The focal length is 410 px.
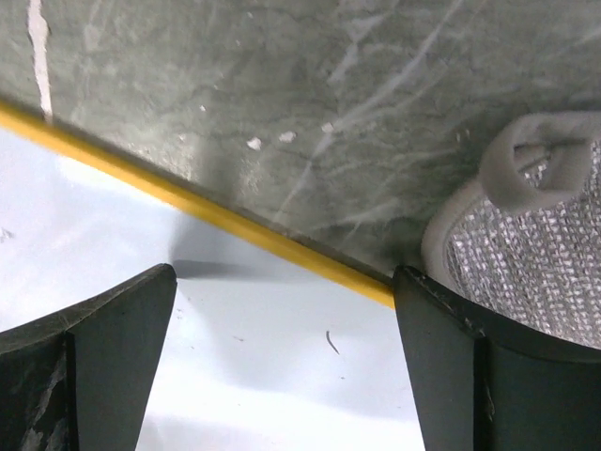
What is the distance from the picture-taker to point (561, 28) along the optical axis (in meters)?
0.11

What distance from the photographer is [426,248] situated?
0.14 meters

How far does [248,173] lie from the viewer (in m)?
0.14

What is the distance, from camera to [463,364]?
0.09 m

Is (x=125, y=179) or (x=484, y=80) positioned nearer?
(x=484, y=80)

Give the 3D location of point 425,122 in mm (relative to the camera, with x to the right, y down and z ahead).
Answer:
(38, -31, 123)

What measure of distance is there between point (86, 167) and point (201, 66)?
56mm

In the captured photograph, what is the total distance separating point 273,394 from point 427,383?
3.84 inches

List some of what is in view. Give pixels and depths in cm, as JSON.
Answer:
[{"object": "grey woven cloth", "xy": [571, 244], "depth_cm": 13.4}, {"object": "small dark stroke", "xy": [330, 342], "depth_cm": 16.9}]

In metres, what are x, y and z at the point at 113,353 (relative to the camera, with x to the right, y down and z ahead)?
(-0.046, 0.032, 0.100)

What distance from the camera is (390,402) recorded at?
18.5 cm

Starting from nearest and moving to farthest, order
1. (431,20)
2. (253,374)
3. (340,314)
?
(431,20) < (340,314) < (253,374)

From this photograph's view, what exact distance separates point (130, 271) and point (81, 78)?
72mm

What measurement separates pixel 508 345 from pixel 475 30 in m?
0.08

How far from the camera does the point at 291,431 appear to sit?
200 millimetres

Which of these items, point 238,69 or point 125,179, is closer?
point 238,69

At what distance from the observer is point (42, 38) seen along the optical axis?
0.12 meters

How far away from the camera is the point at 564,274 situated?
14.0 cm
